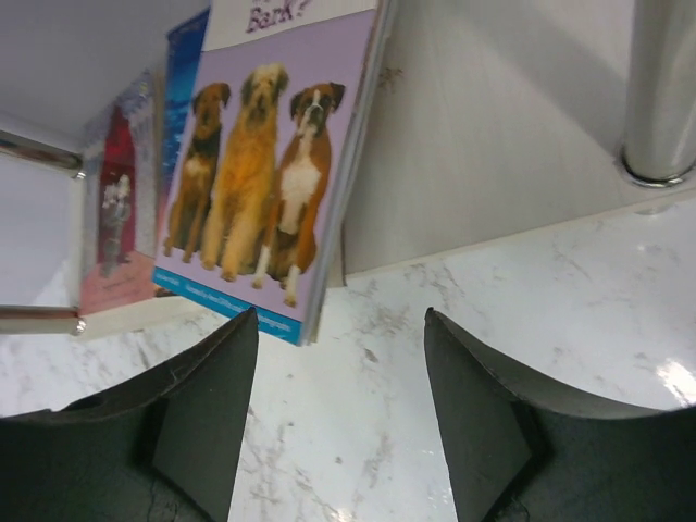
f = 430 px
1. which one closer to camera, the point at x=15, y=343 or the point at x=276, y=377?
The point at x=276, y=377
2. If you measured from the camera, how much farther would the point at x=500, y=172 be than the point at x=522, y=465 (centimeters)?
13.9 cm
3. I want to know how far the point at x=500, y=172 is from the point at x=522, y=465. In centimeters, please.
16.6 cm
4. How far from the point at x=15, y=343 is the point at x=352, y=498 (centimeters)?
58.0 cm
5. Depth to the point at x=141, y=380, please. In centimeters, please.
8.9 cm
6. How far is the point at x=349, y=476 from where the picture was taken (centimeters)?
30.2 cm
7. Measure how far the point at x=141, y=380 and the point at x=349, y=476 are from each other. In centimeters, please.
25.4 cm
